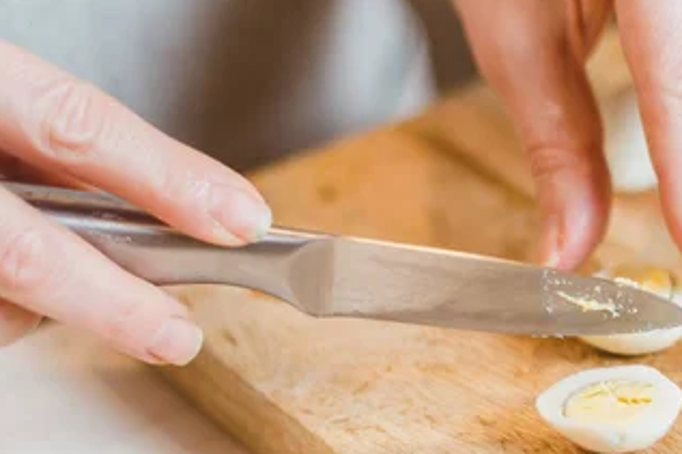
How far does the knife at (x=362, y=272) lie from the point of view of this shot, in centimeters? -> around 42.1 cm
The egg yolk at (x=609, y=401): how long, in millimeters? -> around 19 mm
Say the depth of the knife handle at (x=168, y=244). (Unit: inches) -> around 16.1 in
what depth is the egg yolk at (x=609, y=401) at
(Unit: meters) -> around 0.427 m
